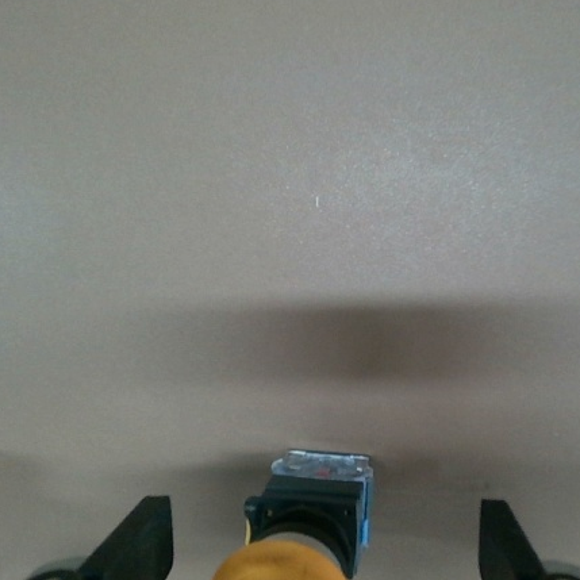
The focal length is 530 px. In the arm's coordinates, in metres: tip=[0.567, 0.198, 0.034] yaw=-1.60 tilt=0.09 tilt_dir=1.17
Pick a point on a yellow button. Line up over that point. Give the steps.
Yellow button: pixel (296, 557)
Spot straight below the gripper: (331, 512)
Gap right in the image ≈ -0.004 m
Gap up in the image ≈ 0.004 m
Image right, in the arm's axes = (cos(yaw), sin(yaw)) = (cos(-1.60), sin(-1.60)) = (-0.029, -1.000)
Image up, in the arm's axes = (-sin(yaw), cos(yaw)) = (1.000, -0.029)
Move = gap right × image right + gap up × image up = -0.004 × (-0.029, -1.000) + 0.004 × (1.000, -0.029) = (0.004, 0.004) m
Target = tip + move = (0.567, 0.198) + (0.004, 0.004) = (0.571, 0.202) m
Distance to move = √(0.004² + 0.004²) = 0.006 m
Lined up before moving (within 0.02 m)? 0.006 < 0.02, so yes
